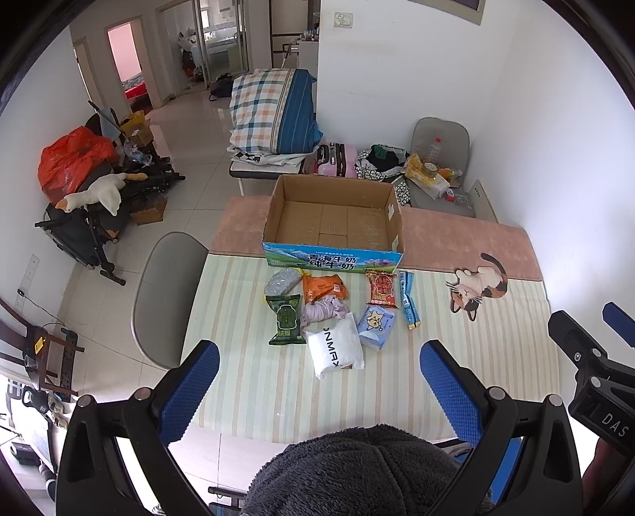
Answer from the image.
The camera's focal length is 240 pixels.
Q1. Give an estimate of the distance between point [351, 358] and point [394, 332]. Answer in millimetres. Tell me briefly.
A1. Straight-line distance, point [351, 358] to point [394, 332]: 144 millimeters.

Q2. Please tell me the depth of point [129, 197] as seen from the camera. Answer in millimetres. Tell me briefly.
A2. In camera coordinates, point [129, 197] has a depth of 1403 millimeters.

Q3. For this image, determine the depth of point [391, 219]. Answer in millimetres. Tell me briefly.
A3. Point [391, 219] appears at a camera distance of 661 millimeters.

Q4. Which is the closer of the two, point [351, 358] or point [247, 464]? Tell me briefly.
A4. Out of point [351, 358] and point [247, 464], closest to the camera is point [351, 358].

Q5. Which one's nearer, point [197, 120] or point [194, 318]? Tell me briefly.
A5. Of the two, point [197, 120] and point [194, 318], the one nearest the camera is point [194, 318].

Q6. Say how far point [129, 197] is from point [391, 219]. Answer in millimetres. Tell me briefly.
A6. The distance from point [129, 197] to point [391, 219] is 1878 millimeters.

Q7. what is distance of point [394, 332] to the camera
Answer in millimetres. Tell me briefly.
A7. The estimated depth of point [394, 332] from the camera is 564 millimeters.

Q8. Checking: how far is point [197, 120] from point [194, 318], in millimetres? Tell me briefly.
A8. The segment joining point [197, 120] and point [194, 318] has a length of 3107 millimeters.

